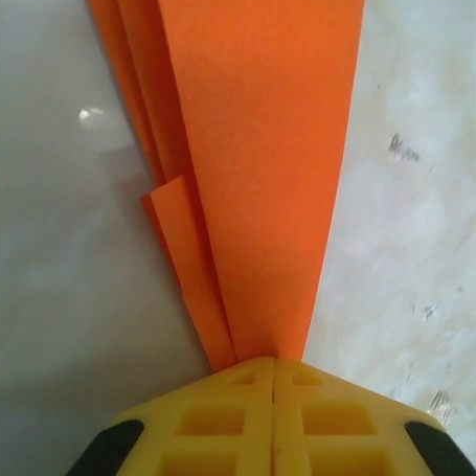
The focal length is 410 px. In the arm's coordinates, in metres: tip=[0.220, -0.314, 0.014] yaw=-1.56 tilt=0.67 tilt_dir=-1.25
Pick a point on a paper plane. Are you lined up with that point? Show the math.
Paper plane: pixel (257, 131)
Going straight down, the gripper lands at: (265, 371)
Gap right in the picture ≈ -0.006 m
Gap up in the picture ≈ 0.055 m
Picture right, in the arm's axes = (cos(yaw), sin(yaw)) = (cos(-1.56), sin(-1.56)) = (0.011, -1.000)
Picture up, in the arm's axes = (-sin(yaw), cos(yaw)) = (1.000, 0.011)
Move = gap right × picture right + gap up × picture up = -0.006 × (0.011, -1.000) + 0.055 × (1.000, 0.011) = (0.055, 0.007) m
New position = tip + move = (0.220, -0.314) + (0.055, 0.007) = (0.275, -0.307) m
Length of the move = √(0.055² + 0.007²) = 0.055 m
Lined up (within 0.02 m)? 0.055 ≥ 0.02, so no
